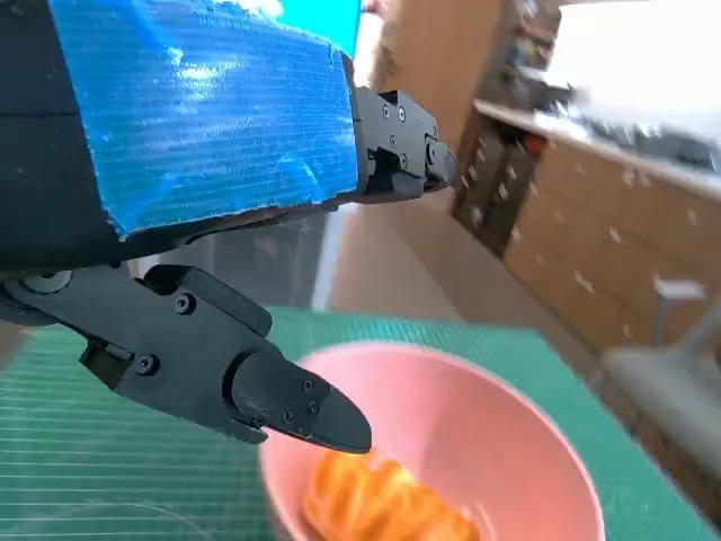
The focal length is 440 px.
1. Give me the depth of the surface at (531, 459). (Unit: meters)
The camera is 0.293 m from the surface at (531, 459).
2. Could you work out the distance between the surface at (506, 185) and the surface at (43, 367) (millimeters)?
Looks like 2534 mm.
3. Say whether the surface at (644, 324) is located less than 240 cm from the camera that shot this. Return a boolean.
true
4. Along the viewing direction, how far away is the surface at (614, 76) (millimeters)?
2309 mm, roughly.
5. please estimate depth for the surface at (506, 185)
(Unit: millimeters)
It's roughly 2562 mm from the lens.
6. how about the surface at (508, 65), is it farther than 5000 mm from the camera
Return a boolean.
false
